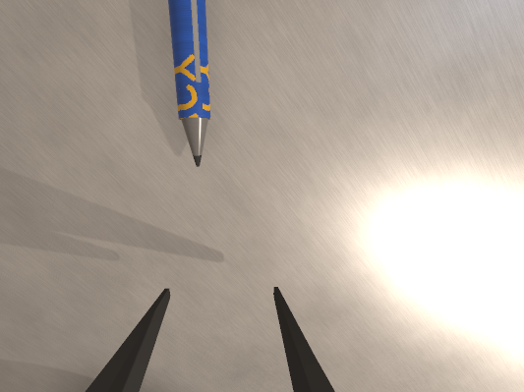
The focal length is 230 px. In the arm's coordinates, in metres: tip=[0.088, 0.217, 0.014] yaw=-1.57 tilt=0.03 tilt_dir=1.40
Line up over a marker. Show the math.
Marker: pixel (190, 66)
Spot straight below the gripper: (224, 271)
Gap right in the image ≈ -0.012 m
Gap up in the image ≈ 0.128 m
Image right, in the arm's axes = (cos(yaw), sin(yaw)) = (cos(-1.57), sin(-1.57)) = (0.001, -1.000)
Image up, in the arm's axes = (-sin(yaw), cos(yaw)) = (1.000, 0.001)
Move = gap right · image right + gap up · image up = -0.012 · (0.001, -1.000) + 0.128 · (1.000, 0.001) = (0.128, 0.012) m
New position = tip + move = (0.088, 0.217) + (0.128, 0.012) = (0.216, 0.229) m
Length of the move = √(0.128² + 0.012²) = 0.129 m
Lined up before moving (within 0.02 m)? 0.129 ≥ 0.02, so no
